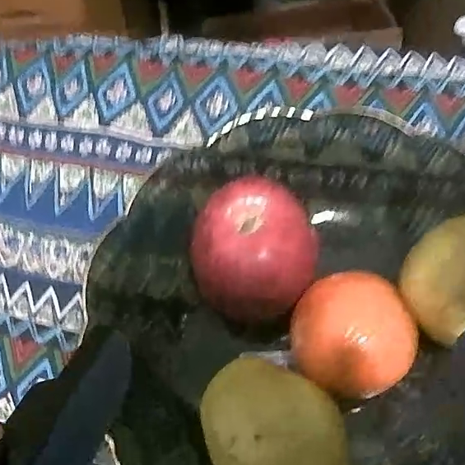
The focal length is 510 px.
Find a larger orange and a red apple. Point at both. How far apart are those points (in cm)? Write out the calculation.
Larger orange: pixel (354, 329), depth: about 22.2 cm
Red apple: pixel (253, 236), depth: about 24.2 cm
Difference in the image plane: about 6.2 cm
Depth difference = 24.2 - 22.2 = 2.0 cm
Straight-line distance = sqrt(difference in the image plane^2 + depth difference^2) = sqrt(6.2^2 + 2.0^2) = 6.5 cm
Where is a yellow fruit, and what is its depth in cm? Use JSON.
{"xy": [276, 437], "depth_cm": 19.0}
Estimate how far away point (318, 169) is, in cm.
29.3
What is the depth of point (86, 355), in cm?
9.3
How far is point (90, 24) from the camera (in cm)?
73.3
